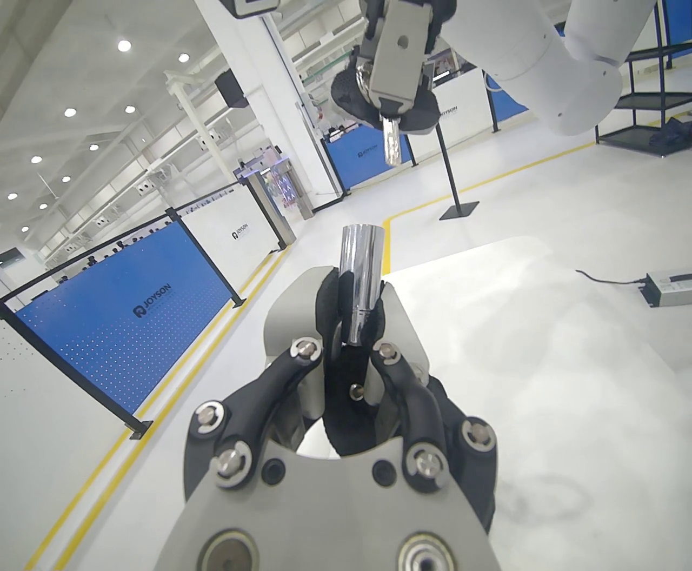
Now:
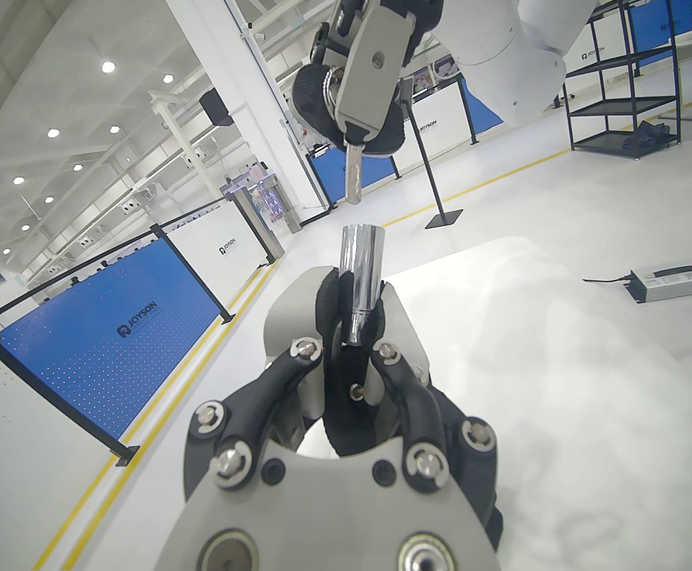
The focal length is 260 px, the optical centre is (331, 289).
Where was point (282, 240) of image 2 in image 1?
[294, 227]
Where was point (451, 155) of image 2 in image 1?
[471, 143]
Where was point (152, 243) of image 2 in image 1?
[167, 226]
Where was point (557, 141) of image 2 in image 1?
[582, 134]
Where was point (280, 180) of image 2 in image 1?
[294, 165]
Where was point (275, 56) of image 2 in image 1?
[293, 35]
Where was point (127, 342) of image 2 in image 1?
[142, 322]
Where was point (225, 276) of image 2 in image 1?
[237, 260]
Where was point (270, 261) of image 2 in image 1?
[282, 247]
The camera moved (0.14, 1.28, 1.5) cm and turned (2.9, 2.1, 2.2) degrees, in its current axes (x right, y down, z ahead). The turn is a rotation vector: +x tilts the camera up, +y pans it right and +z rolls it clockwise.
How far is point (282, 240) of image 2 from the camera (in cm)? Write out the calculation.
Match in image 1: (294, 227)
Lens distortion: small
Without the rotation = (294, 227) rotated by (-2.9, -2.1, -2.2) degrees = (283, 242)
Shift in y = 242 - 240 = 2 px, too small to triangulate
Depth by eye ≈ 530.9 cm
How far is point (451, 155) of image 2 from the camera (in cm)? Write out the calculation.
Match in image 1: (471, 143)
Lens distortion: small
Without the rotation = (471, 143) rotated by (-2.9, -2.1, -2.2) degrees = (450, 157)
Shift in y = 157 - 155 = 2 px, too small to triangulate
Depth by eye ≈ 446.2 cm
